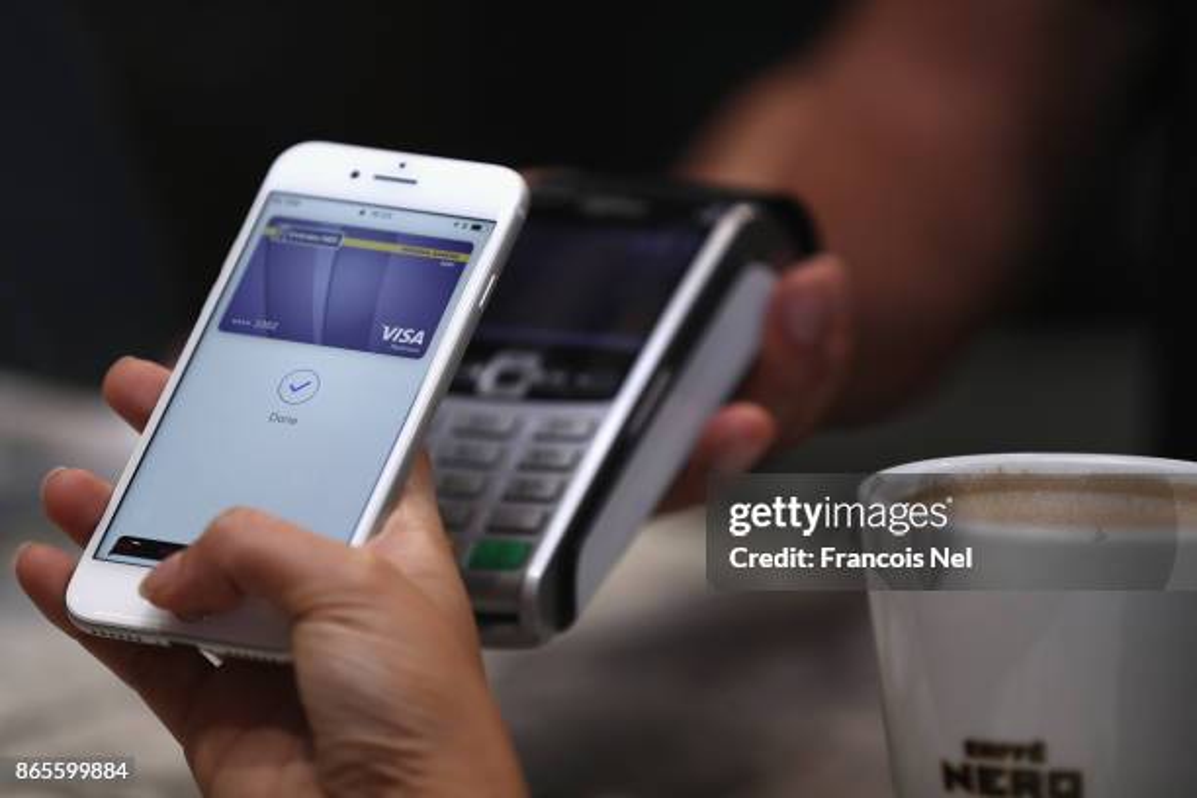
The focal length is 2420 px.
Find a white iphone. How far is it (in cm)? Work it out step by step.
Location: (306, 374)
Edge pixels: (118, 636), (454, 163)
Span in the image = √((454 − 118)² + (636 − 163)²) = 580 px
Physical span ≈ 14.6 cm
Distance = focal length × physical span ÷ span in the image = 2420 × 14.6 ÷ 580 = 60.9 cm
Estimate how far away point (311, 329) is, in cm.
61.3
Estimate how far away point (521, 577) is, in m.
0.635
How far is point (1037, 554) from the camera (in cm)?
52.6
